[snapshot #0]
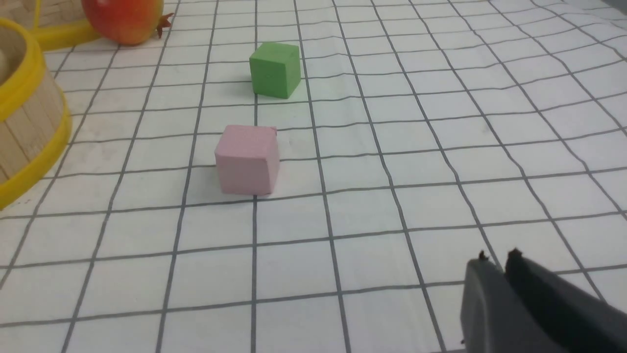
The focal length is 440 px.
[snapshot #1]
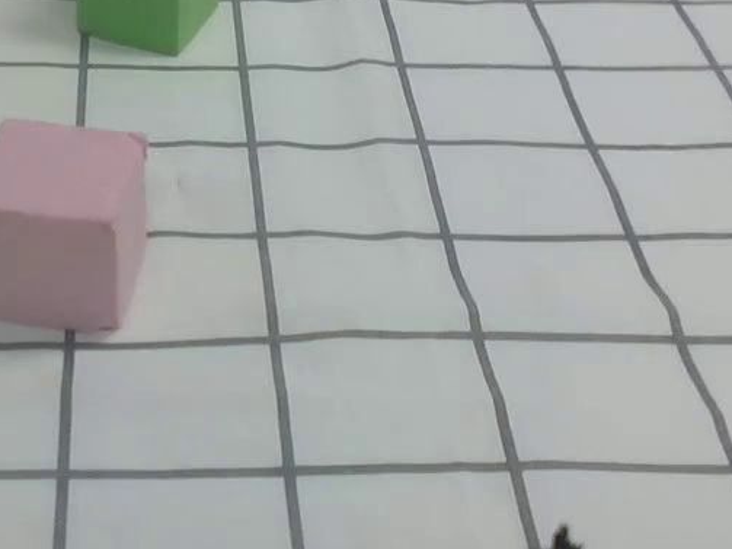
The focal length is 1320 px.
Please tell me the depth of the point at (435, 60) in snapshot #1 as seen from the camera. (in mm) 404
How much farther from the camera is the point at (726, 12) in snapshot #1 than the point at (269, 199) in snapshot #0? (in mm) 137
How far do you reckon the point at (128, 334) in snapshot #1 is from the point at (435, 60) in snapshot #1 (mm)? 148
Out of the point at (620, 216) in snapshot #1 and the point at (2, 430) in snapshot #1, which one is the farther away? point at (620, 216) in snapshot #1
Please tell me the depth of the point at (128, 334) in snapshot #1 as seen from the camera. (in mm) 302
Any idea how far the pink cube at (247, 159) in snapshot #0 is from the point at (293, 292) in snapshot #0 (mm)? 91
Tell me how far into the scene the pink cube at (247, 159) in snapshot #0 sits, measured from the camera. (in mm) 284
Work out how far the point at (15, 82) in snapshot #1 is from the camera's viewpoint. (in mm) 375
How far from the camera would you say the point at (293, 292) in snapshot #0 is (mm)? 247
